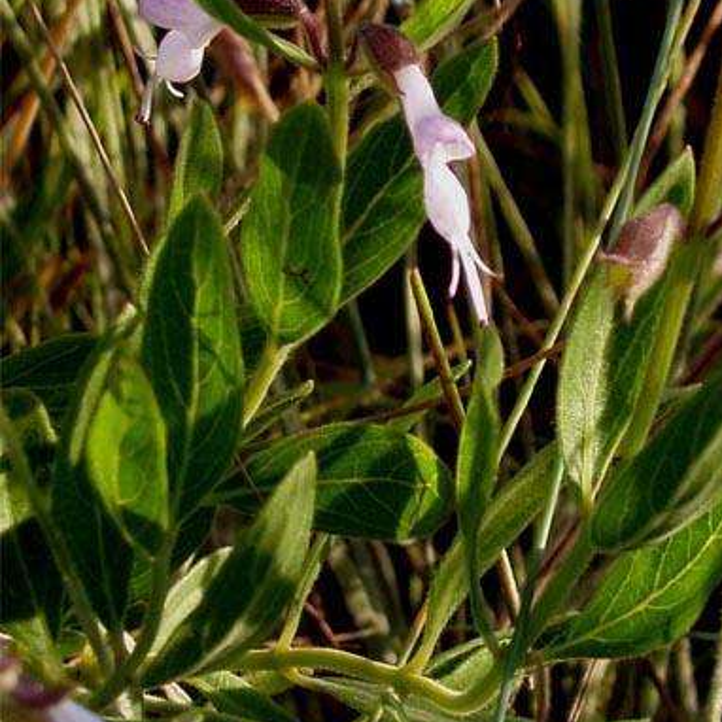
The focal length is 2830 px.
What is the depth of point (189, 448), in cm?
25.6
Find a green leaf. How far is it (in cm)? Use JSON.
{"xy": [195, 350], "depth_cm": 25.4}
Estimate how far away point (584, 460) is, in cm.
26.3
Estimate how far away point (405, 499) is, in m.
0.278
